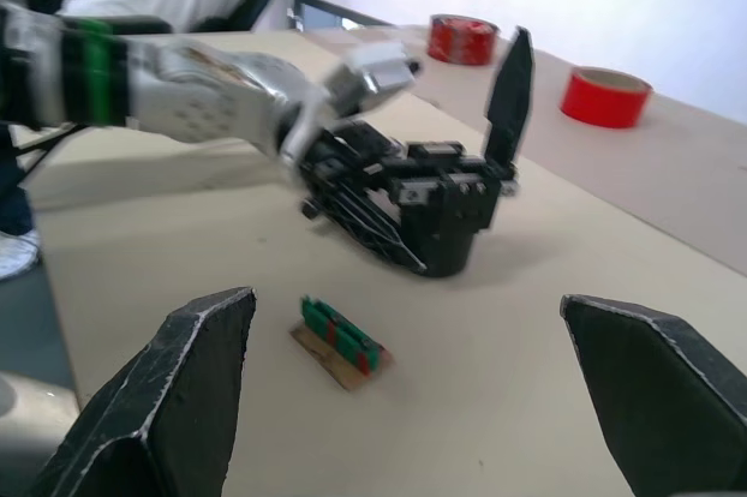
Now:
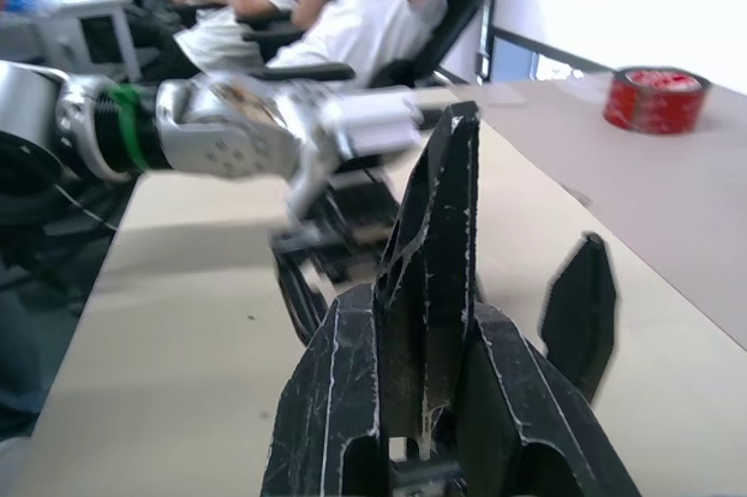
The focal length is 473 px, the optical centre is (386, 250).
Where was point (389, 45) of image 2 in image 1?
[202, 1]
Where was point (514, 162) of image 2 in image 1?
hidden
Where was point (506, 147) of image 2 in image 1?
hidden
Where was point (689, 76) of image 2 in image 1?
[483, 22]
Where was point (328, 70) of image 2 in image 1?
[142, 23]
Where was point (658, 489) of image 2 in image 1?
[538, 236]
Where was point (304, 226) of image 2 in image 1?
moved
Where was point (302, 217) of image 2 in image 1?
moved
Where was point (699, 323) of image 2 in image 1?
[532, 164]
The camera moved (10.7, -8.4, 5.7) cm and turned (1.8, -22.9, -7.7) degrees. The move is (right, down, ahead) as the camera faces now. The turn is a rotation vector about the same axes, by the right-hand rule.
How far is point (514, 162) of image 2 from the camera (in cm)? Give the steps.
Match in image 1: hidden, so can't triangulate
Depth by eye ≈ 48.8 cm
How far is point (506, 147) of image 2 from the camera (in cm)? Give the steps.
Match in image 1: hidden, so can't triangulate
Depth by eye ≈ 52.1 cm
